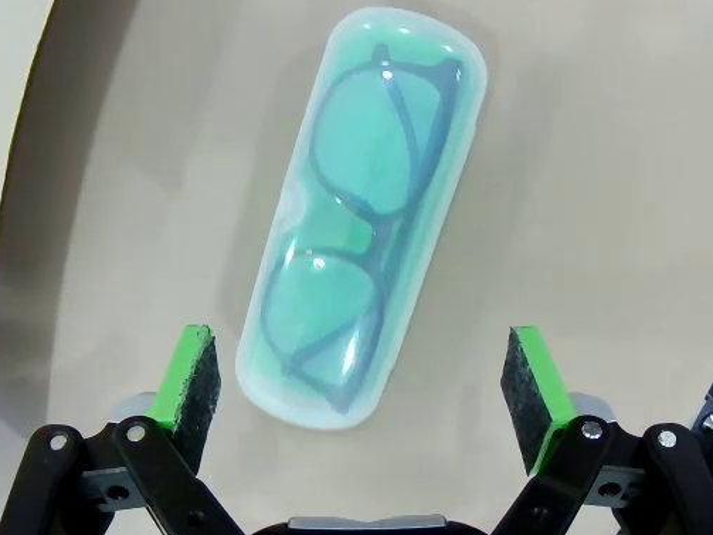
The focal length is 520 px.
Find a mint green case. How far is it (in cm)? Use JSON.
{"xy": [391, 112], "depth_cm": 20.7}
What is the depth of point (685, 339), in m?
0.194
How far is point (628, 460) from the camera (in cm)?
8.8
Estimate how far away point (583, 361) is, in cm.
20.4
